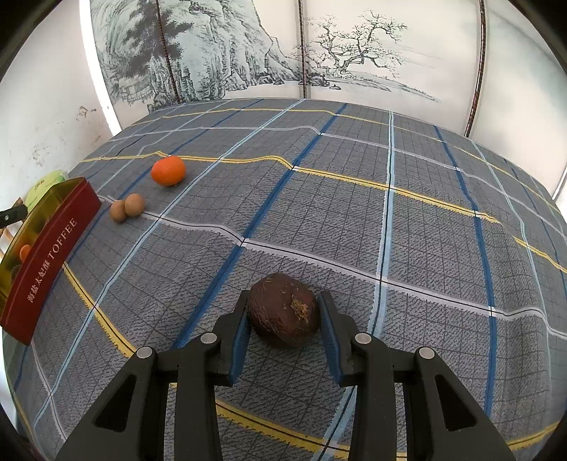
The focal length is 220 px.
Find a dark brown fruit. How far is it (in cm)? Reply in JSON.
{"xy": [282, 309], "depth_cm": 9.7}
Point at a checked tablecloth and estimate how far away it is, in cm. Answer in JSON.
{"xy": [354, 213], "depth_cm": 17.7}
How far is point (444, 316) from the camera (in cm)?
11.0
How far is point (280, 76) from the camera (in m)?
0.521
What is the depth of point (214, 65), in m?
0.522
